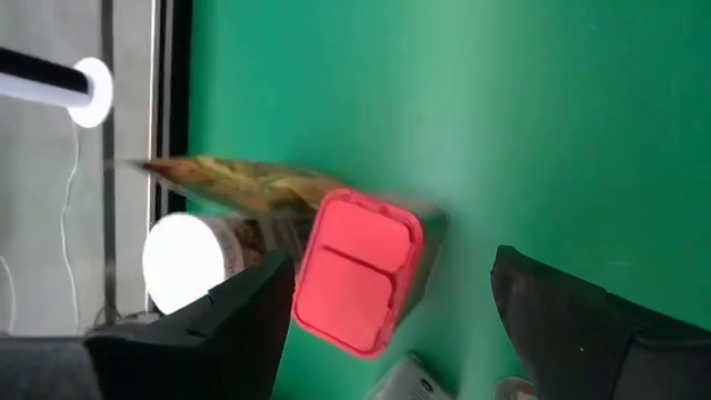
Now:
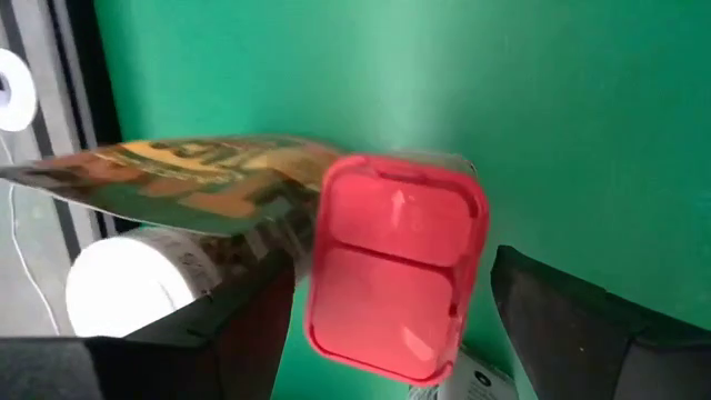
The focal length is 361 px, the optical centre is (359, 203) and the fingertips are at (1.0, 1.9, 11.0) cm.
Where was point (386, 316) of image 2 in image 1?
[347, 301]
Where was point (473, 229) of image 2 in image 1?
[411, 250]
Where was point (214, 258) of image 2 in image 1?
[241, 241]
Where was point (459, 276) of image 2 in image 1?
[398, 281]
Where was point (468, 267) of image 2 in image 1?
[404, 276]
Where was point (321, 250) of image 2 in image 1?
[311, 248]
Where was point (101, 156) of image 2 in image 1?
[185, 162]
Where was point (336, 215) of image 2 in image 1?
[324, 225]
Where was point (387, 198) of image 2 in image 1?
[358, 220]
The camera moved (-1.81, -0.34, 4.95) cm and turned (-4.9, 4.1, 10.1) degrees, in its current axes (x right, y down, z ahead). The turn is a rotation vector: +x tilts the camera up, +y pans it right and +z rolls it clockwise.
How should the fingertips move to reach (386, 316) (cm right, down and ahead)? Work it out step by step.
Match in image 1: (347, 301)
Lens distortion: small
With the camera's turn undone = (347, 301) rotated by (4.9, -4.1, -10.1) degrees = (336, 272)
Parallax in x = 336 − 386 = -50 px
Pixels from centre = 336 − 359 = -23 px
Depth = (focal length × move right − pixels from centre × move ahead) / parallax = (361 × (-1.81) − (-23) × 4.95) / (-50) = (-653.41 − (-113.85)) / (-50) = -539.56 / (-50) = 10.8 cm
Right of the camera = (x − centre x) × depth / focal length = (386 − 359) × 10.8 / 361 = 0.8 cm
Down from the camera = (y − centre y) × depth / focal length = (316 − 203) × 10.8 / 361 = 3.4 cm
From the fingertips = (right, down, depth) − fingertips = (0.8, 3.4, 10.8) − (1.0, 1.9, 11.0) = (-0.2, 1.5, -0.2) cm
Would closing now pinch that exact spot? maybe
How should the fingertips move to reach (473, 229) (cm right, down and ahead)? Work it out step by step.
Match in image 1: (411, 250)
Lens distortion: small
With the camera's turn undone = (411, 250) rotated by (4.9, -4.1, -10.1) degrees = (389, 211)
Parallax in x = 389 − 473 = -84 px
Pixels from centre = 389 − 359 = 30 px
Depth = (focal length × move right − pixels from centre × move ahead) / parallax = (361 × (-1.81) − 30 × 4.95) / (-84) = (-653.41 − 148.5) / (-84) = -801.91 / (-84) = 9.5 cm
Right of the camera = (x − centre x) × depth / focal length = (473 − 359) × 9.5 / 361 = 3.0 cm
Down from the camera = (y − centre y) × depth / focal length = (229 − 203) × 9.5 / 361 = 0.7 cm
From the fingertips = (right, down, depth) − fingertips = (3.0, 0.7, 9.5) − (1.0, 1.9, 11.0) = (2.0, -1.2, -1.5) cm
Would closing now pinch that exact spot? maybe
